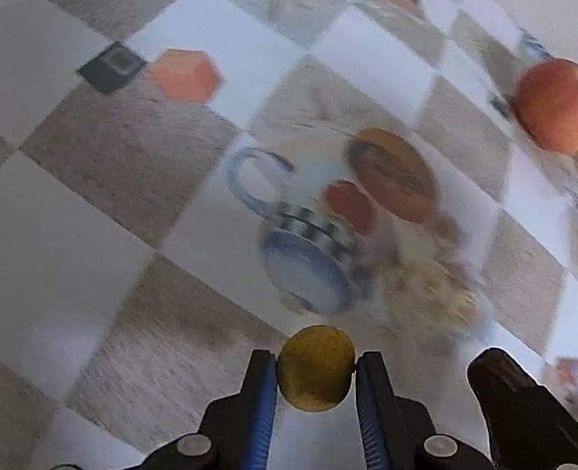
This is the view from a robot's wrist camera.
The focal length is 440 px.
Operator: Work out how far point (38, 464) is from the camera's viewpoint.
Options: 102mm | 52mm | 13mm | 26mm
Robot: 102mm
Operator: Please tell me the depth of the kiwi at (315, 368) as seen from the camera.
Options: 114mm | 53mm | 25mm
Robot: 114mm
Operator: Need the farther of point (514, 121) and point (181, 249) from the camera.
Options: point (514, 121) | point (181, 249)
Robot: point (514, 121)
Operator: Under 300mm from the camera, point (400, 288)?
Options: Yes | No
Robot: Yes
